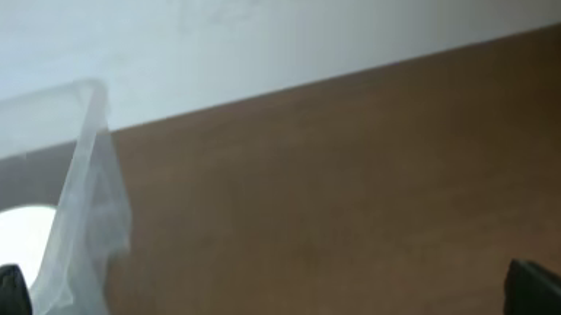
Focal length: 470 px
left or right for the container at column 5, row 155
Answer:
The side of the gripper that the container at column 5, row 155 is on is the left.
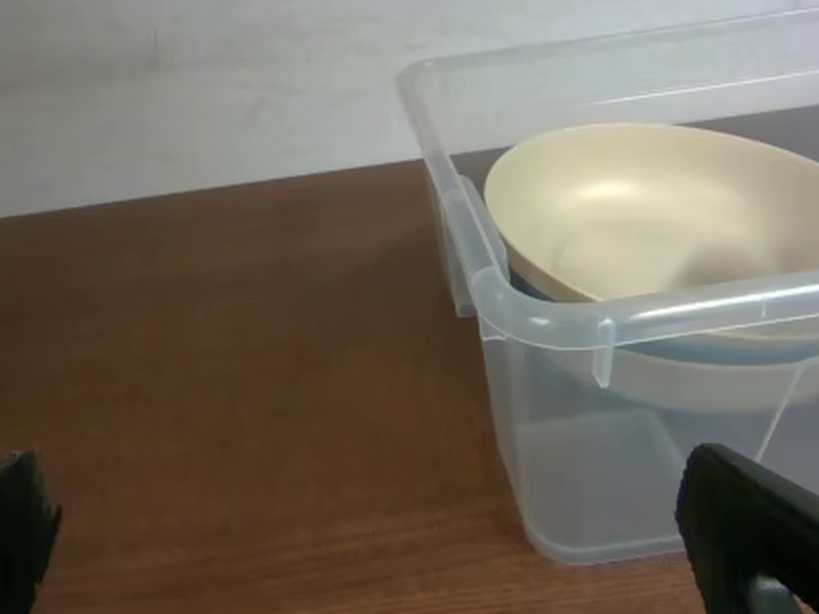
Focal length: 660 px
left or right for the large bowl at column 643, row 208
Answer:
The side of the gripper that the large bowl at column 643, row 208 is on is the right.
